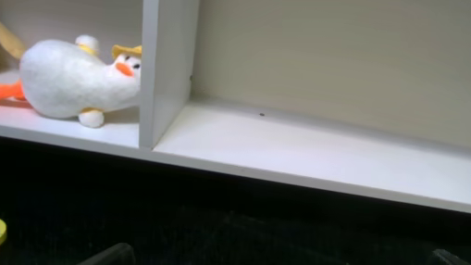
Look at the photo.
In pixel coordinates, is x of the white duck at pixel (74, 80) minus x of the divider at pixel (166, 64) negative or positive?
negative
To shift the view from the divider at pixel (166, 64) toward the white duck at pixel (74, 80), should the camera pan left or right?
left
